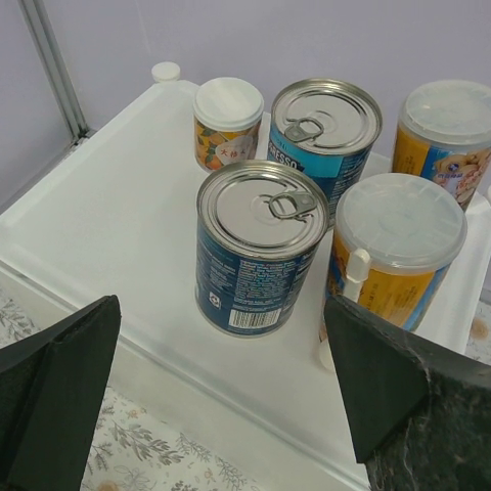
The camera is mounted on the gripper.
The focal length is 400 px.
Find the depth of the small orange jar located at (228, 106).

36.5 cm

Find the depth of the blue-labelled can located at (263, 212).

26.1 cm

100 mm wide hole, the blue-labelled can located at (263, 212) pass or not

yes

